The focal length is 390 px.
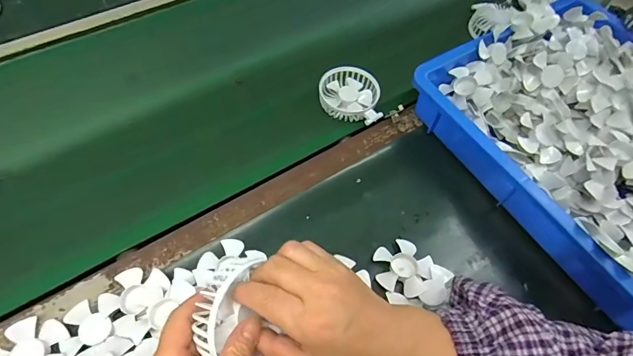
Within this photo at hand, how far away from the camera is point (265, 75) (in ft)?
1.984

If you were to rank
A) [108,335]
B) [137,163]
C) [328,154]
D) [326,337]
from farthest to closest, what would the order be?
[137,163] → [328,154] → [108,335] → [326,337]

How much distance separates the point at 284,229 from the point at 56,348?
26.7cm

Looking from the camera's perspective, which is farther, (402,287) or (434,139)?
(434,139)

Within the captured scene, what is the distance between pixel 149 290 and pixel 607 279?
19.43 inches

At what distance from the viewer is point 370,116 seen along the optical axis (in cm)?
57.1

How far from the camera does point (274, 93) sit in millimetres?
611

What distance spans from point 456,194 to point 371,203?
0.137m

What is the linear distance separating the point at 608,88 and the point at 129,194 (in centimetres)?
71.8

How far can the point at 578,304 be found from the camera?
1.573ft

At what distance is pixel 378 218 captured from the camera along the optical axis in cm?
50.7

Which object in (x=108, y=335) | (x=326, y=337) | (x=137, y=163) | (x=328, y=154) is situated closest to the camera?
(x=326, y=337)

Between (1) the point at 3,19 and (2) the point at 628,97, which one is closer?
(2) the point at 628,97

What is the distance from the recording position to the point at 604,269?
0.415m

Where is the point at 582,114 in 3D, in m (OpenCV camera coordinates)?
(0.370, -0.089, 0.541)

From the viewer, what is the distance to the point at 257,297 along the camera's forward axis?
277mm

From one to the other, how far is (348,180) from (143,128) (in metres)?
0.333

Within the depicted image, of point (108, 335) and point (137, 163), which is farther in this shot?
point (137, 163)

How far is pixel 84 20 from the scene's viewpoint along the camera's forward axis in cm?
66.2

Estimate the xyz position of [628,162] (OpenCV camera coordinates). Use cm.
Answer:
(37.4, -1.9, 46.7)

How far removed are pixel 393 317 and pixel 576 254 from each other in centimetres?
27.2

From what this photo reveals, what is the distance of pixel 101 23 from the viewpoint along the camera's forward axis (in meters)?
0.668

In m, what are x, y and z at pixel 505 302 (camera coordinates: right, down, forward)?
(0.158, 0.103, 0.323)
